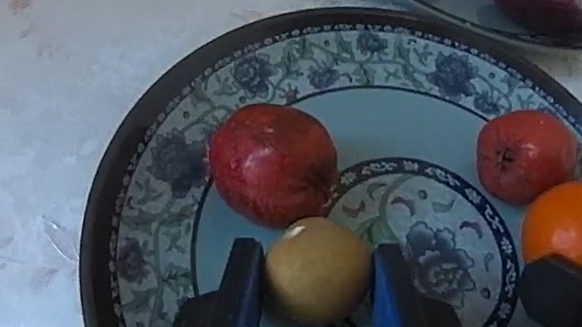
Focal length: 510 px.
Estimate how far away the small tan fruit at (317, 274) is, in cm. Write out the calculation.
Actual size ≈ 2.5 cm
Edge pixels: (317, 217), (317, 324)
Apparent size = 324 - 217 = 107 px
Depth = focal length * actual size / apparent size = 510 * 2.5 / 107 = 11.9 cm
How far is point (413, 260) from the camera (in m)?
0.139
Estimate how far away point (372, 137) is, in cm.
16.2
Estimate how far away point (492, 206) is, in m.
0.155
